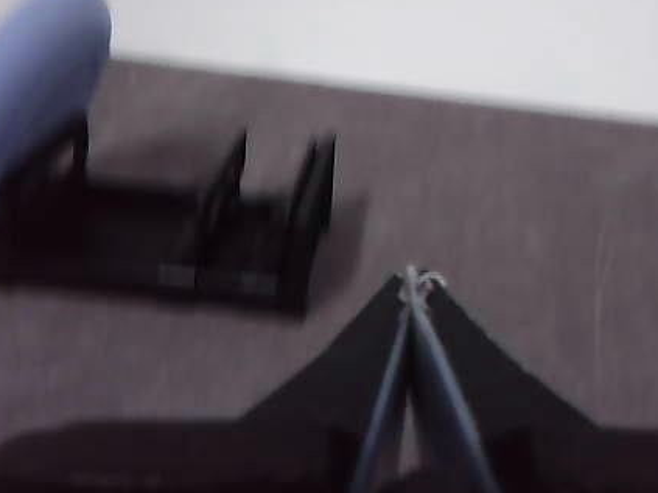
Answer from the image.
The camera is 0.296 m above the tabletop.
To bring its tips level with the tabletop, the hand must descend 0.215 m.
